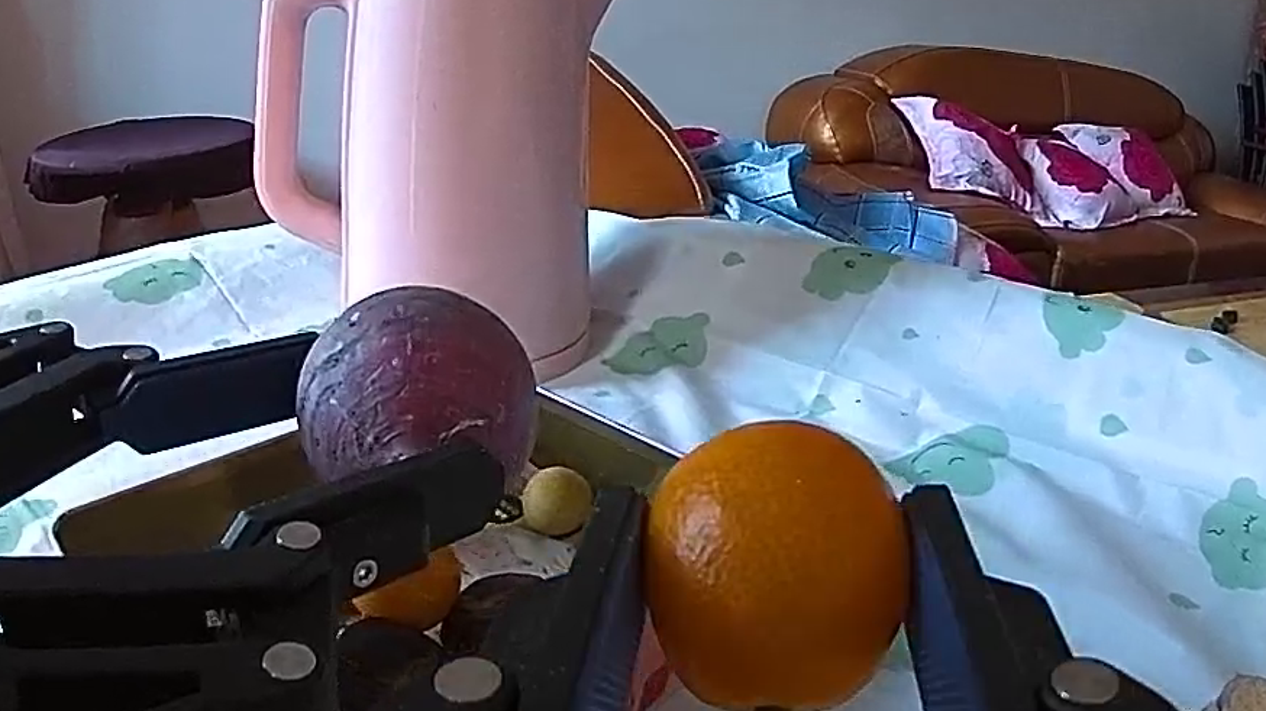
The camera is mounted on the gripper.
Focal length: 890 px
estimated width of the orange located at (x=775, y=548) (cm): 3.4
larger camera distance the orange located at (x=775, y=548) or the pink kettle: pink kettle
